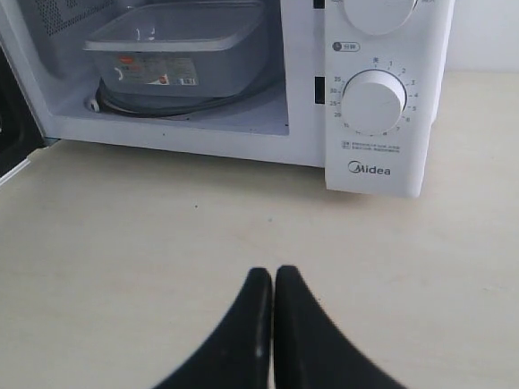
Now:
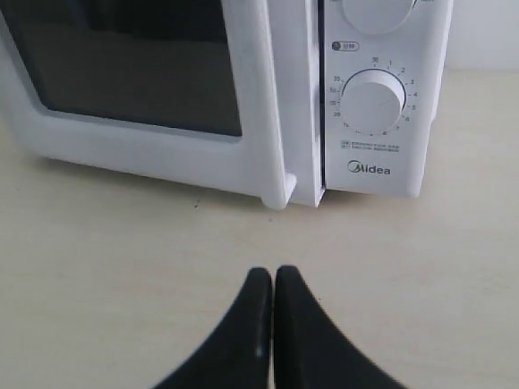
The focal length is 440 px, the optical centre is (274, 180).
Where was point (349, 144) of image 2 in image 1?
[349, 144]
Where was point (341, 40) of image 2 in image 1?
[342, 41]
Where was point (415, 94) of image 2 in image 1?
[416, 95]
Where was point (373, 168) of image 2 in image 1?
[373, 169]
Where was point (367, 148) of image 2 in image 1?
[367, 149]
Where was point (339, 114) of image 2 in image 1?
[340, 114]
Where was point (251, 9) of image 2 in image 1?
moved
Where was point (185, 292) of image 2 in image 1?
[185, 291]
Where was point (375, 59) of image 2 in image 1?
[376, 59]
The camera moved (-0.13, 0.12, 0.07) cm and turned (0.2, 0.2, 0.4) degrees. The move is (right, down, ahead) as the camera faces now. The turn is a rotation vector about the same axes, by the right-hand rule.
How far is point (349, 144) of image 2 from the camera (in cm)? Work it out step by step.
Match in image 1: (349, 144)
Lens distortion: small
With the camera's turn undone = (349, 144) rotated by (-0.2, -0.2, -0.4) degrees = (347, 145)
Shift in x = 347 - 349 = -2 px, too small to triangulate
Depth ≈ 35.6 cm
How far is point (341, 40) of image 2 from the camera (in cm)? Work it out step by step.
Match in image 1: (342, 41)
Lens distortion: small
With the camera's turn undone = (342, 41) rotated by (-0.2, -0.2, -0.4) degrees = (339, 42)
Shift in x = 339 - 341 = -2 px, too small to triangulate
Depth ≈ 30.7 cm
